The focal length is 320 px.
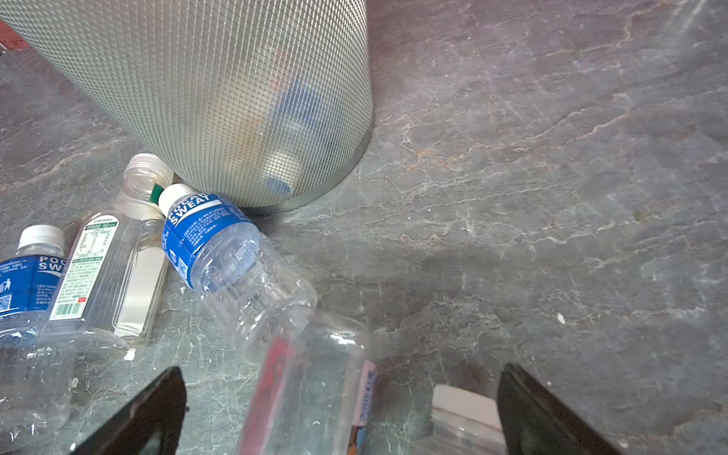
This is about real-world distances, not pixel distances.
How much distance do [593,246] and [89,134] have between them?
56.1 centimetres

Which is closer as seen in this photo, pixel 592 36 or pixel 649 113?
pixel 649 113

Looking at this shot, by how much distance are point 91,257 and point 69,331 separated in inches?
1.95

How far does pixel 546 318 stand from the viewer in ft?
0.765

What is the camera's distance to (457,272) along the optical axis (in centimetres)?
25.3

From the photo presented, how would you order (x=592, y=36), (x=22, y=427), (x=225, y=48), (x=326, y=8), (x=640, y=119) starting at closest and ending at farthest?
(x=225, y=48) < (x=326, y=8) < (x=22, y=427) < (x=640, y=119) < (x=592, y=36)

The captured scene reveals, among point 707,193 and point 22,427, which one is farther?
point 707,193

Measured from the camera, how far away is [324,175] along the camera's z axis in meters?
0.283

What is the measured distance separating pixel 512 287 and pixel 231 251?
20.0 cm

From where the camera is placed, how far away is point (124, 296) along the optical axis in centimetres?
27.3

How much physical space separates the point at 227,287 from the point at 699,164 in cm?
36.0

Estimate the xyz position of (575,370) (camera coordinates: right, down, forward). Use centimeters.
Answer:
(12.9, 8.2, 21.9)

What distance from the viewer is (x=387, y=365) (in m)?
0.232

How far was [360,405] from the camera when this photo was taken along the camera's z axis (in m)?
0.177

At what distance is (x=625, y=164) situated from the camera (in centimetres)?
27.5

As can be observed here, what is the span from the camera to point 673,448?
0.654 ft

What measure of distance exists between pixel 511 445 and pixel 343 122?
0.736 feet

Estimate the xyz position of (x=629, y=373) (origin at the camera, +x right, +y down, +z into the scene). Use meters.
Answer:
(0.159, 0.081, 0.216)

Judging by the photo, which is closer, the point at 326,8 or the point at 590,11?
the point at 326,8

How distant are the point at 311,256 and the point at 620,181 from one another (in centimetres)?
25.2

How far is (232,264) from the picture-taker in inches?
8.17

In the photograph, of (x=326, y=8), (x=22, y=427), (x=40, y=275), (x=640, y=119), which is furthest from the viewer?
(x=640, y=119)

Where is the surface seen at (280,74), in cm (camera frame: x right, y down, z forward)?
(-5.1, -8.7, 18.5)
